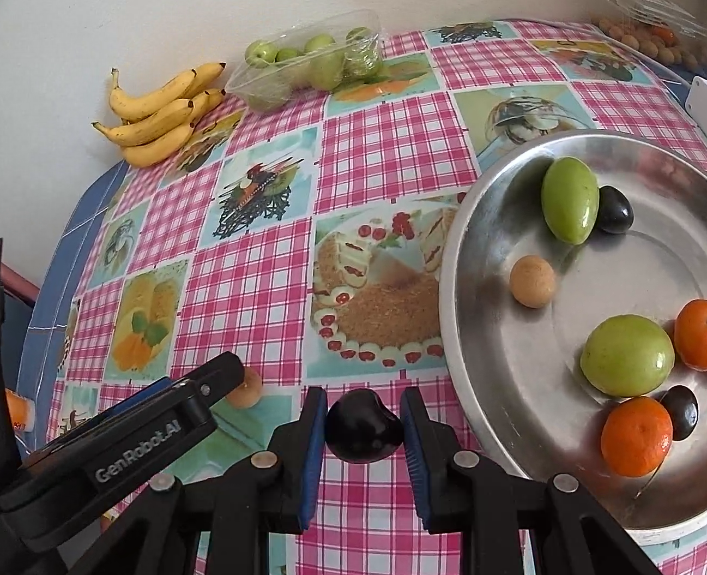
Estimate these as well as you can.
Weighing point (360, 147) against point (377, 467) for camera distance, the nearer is point (377, 467).
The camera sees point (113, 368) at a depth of 26.3 centimeters.
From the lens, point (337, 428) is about 10.4 centimeters away.
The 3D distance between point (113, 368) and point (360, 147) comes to 31.1 centimeters.
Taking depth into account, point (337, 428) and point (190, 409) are 5.1 centimeters apart.
